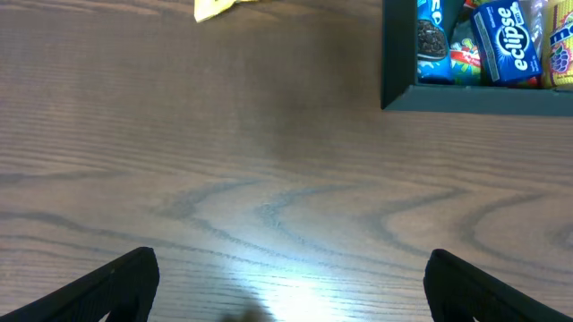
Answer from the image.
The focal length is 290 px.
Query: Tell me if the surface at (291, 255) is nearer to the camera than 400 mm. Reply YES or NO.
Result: YES
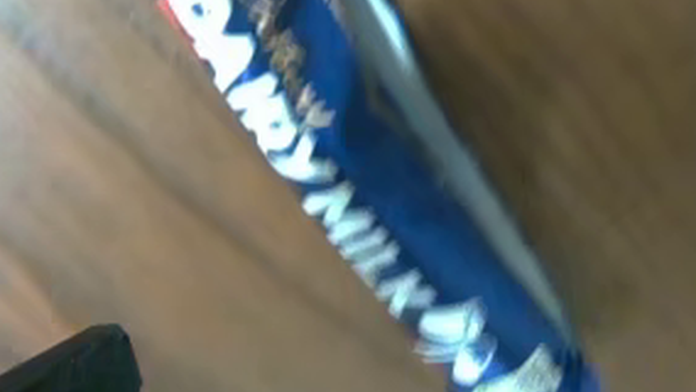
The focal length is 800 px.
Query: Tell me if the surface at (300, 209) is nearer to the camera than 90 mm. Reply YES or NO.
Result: NO
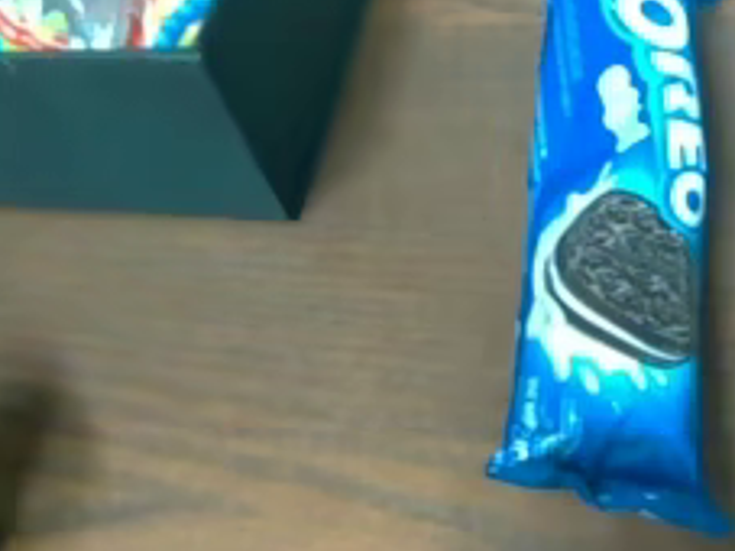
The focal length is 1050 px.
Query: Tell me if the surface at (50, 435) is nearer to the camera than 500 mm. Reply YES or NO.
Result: YES
